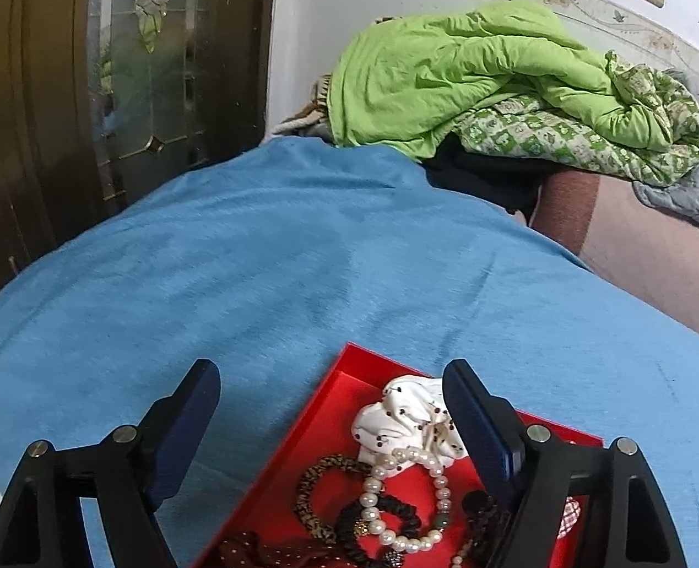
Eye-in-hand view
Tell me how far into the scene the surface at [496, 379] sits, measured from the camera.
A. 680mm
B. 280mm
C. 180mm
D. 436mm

B

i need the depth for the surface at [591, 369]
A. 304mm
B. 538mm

A

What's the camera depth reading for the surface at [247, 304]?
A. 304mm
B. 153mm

A

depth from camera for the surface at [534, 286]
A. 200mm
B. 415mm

B

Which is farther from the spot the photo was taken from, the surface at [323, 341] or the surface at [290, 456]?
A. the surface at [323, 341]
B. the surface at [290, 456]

A

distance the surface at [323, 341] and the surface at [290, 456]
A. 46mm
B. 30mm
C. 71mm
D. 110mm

D

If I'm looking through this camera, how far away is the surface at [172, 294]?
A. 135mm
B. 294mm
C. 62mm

B

